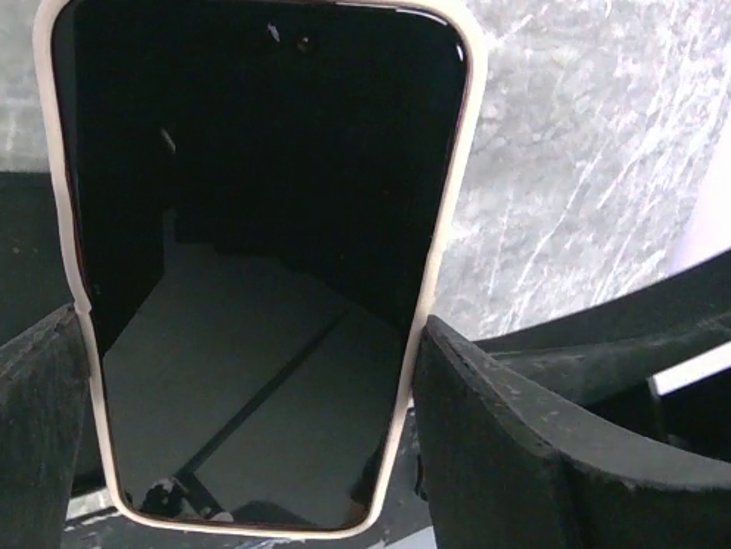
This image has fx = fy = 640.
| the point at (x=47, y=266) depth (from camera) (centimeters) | 24 |
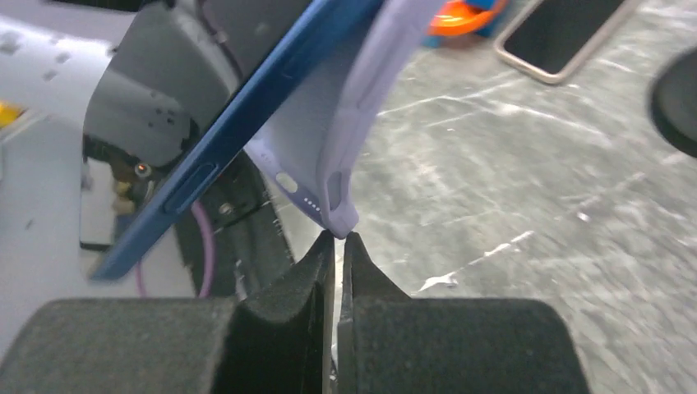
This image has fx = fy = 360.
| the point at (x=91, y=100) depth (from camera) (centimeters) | 28 |
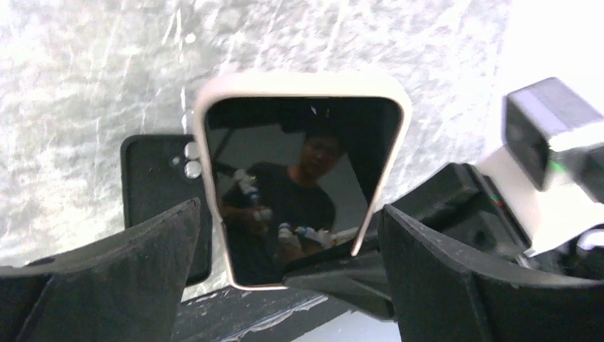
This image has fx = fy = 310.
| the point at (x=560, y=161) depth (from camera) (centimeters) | 13 |
